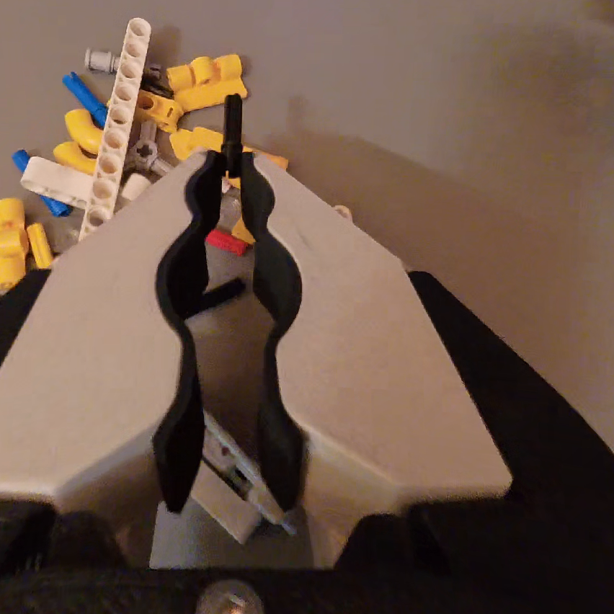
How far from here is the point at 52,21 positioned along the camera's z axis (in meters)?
0.172

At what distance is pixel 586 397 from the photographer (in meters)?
0.196

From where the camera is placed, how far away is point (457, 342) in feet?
0.288

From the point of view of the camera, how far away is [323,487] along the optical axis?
0.246 feet

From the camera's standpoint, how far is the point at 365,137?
0.193 meters

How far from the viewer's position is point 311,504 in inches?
3.09

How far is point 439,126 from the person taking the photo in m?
0.201

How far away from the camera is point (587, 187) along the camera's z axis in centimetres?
21.1

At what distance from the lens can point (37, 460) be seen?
0.220ft
